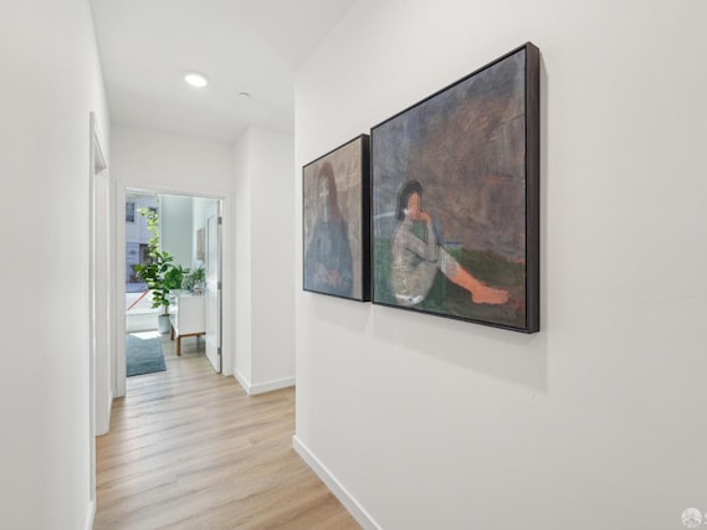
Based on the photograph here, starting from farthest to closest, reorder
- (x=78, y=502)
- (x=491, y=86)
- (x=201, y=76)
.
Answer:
(x=201, y=76) > (x=78, y=502) > (x=491, y=86)

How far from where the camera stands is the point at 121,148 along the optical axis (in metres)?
3.43

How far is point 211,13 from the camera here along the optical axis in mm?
1889

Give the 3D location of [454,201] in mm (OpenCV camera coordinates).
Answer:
(331, -207, 1141)

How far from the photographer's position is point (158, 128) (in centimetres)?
351

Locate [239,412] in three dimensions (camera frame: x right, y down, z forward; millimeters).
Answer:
(-971, 1266, 3061)

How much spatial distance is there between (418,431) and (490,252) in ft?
2.61

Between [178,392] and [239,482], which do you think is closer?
[239,482]

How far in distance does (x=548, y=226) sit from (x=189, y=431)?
9.45ft

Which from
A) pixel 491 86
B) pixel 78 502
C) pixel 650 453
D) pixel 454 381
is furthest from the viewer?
pixel 78 502

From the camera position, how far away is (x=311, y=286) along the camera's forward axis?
2153 millimetres

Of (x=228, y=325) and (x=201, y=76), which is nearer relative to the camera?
(x=201, y=76)

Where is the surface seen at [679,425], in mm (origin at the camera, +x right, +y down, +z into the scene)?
(672, 331, 700)

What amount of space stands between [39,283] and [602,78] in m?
1.52

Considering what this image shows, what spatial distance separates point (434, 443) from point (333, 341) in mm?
837

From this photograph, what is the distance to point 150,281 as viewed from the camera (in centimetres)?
574

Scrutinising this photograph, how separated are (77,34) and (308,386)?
2.08m

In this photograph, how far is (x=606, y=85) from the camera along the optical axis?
0.81 meters

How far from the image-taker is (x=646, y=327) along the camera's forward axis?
0.74m

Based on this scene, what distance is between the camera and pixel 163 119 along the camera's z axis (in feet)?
10.8

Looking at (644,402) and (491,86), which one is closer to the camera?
(644,402)

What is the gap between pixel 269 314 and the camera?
3.57 meters

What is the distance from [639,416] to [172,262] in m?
7.23
